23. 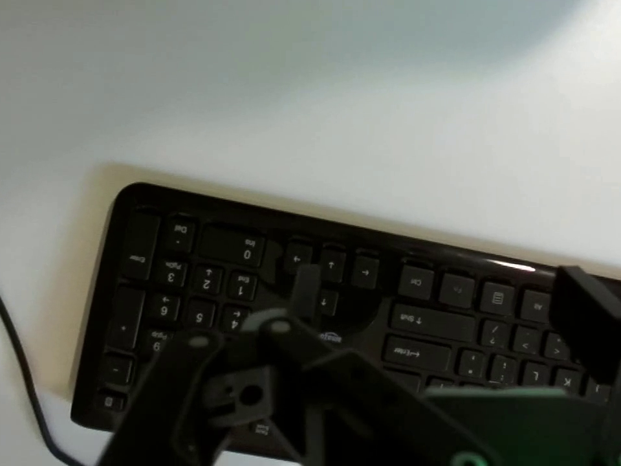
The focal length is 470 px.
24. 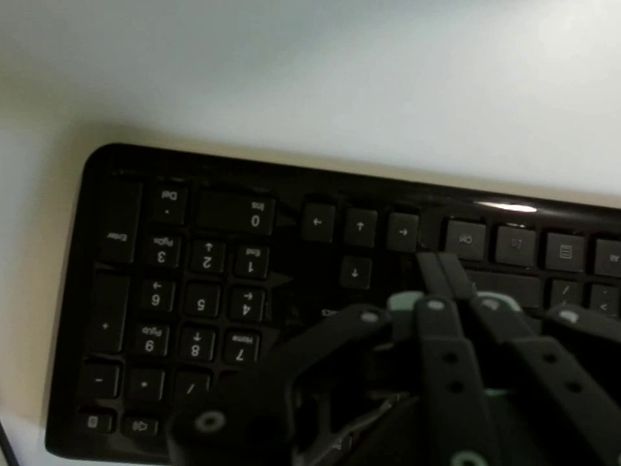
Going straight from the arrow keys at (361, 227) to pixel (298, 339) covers 4 inches.
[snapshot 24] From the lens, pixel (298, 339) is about 4 inches away.
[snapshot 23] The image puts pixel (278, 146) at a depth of 11 inches.
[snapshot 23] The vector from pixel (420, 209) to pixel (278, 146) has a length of 4 inches.
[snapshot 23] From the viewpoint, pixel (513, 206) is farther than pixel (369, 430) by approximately 8 inches.
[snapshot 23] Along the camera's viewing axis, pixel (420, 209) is 11 inches out.
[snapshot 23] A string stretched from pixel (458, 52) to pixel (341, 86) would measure 3 inches.
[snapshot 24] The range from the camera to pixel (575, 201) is 9 inches.
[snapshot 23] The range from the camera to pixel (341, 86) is 11 inches.
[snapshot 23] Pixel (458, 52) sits 10 inches from the camera.
